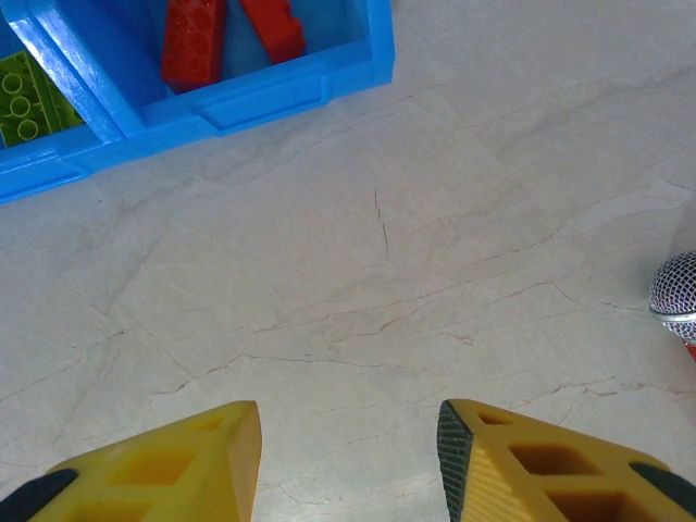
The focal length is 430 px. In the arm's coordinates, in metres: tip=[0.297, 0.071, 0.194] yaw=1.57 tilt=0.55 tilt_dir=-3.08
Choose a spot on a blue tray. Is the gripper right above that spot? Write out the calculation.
Blue tray: pixel (98, 48)
Where the gripper would land: (358, 343)
Error right in the picture ≈ -0.121 m
Error up in the picture ≈ 0.148 m
Picture right, in the arm's axes = (cos(yaw), sin(yaw)) = (cos(1.57), sin(1.57)) = (0.001, 1.000)
Picture up, in the arm's axes = (-sin(yaw), cos(yaw)) = (-1.000, 0.001)
Move = error right × picture right + error up × picture up = -0.121 × (0.001, 1.000) + 0.148 × (-1.000, 0.001) = (-0.148, -0.121) m
Goal = tip + move = (0.297, 0.071) + (-0.148, -0.121) = (0.149, -0.050) m
Distance to move = √((-0.148)² + (-0.121)²) = 0.191 m
Lined up (within 0.02 m)? 0.191 ≥ 0.02, so no
